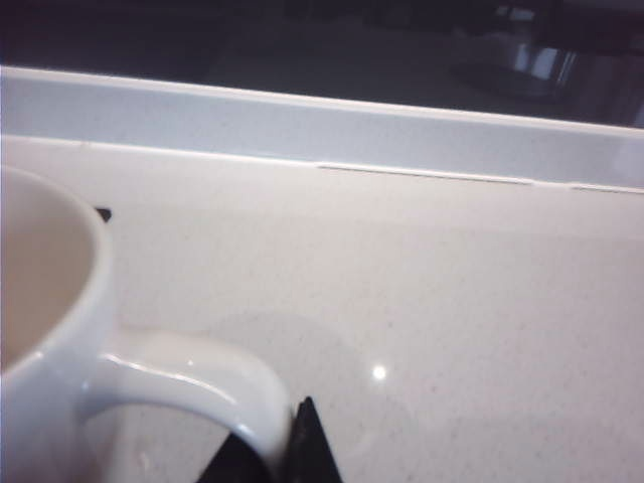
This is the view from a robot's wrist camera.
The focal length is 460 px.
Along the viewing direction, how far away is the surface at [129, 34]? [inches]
Maybe 14.3 inches.
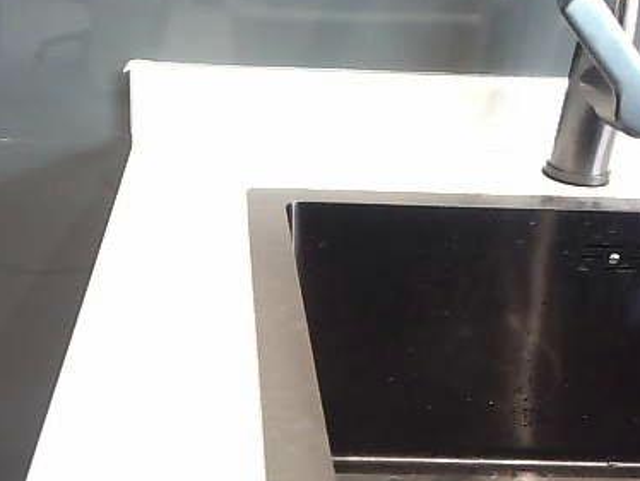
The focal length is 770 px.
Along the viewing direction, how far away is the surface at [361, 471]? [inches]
Maybe 22.5 inches.
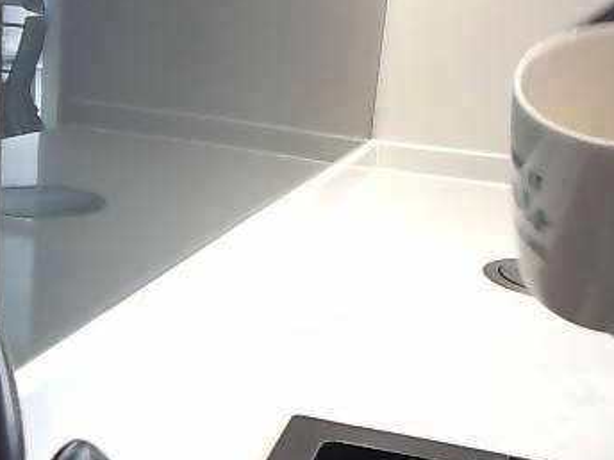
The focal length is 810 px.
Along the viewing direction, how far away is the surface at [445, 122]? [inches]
Maybe 53.4 inches.
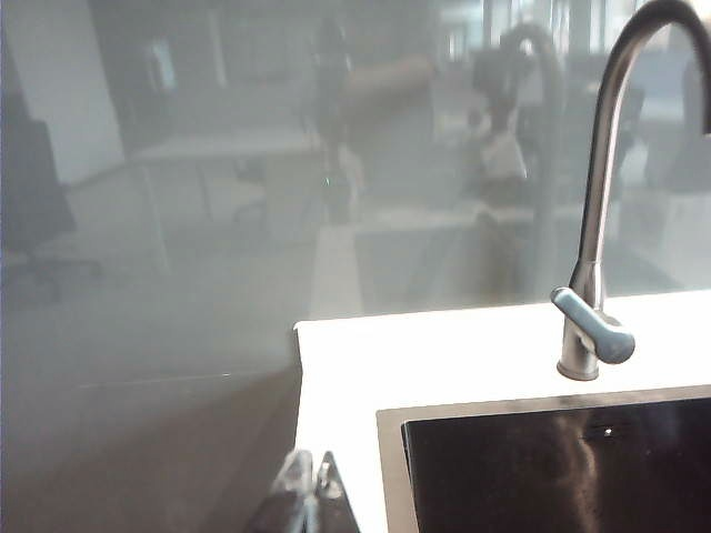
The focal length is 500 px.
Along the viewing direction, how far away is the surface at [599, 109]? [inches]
Maybe 19.9 inches.
